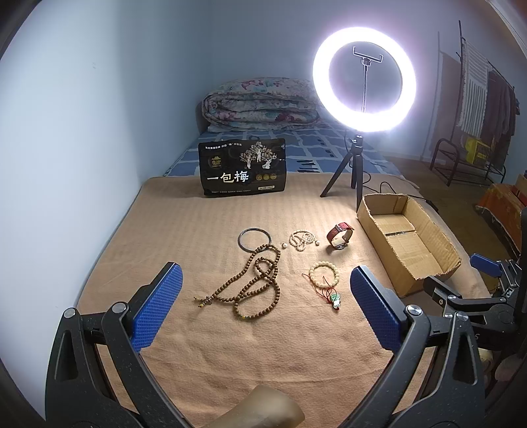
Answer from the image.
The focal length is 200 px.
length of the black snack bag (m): 0.237
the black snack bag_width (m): 0.151
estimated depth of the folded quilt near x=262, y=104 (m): 1.074
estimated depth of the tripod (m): 0.359
